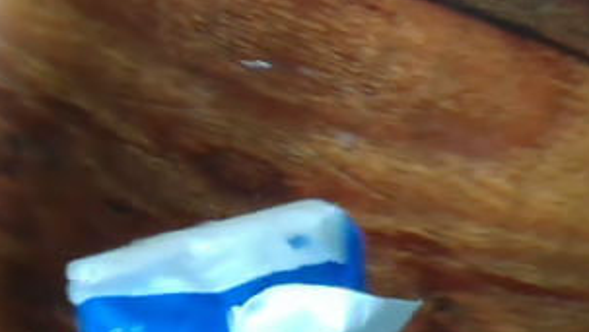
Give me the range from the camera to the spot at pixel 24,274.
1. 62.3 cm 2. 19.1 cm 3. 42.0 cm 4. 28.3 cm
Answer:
1
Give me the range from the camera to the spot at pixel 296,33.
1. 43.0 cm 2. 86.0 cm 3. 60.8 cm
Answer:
3
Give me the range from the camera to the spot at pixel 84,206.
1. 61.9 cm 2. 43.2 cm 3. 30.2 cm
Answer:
1
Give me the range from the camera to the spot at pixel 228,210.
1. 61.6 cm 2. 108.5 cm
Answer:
1
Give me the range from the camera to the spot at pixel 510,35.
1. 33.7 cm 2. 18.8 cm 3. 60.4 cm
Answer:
3
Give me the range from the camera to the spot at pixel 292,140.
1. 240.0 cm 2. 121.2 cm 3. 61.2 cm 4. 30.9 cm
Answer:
3
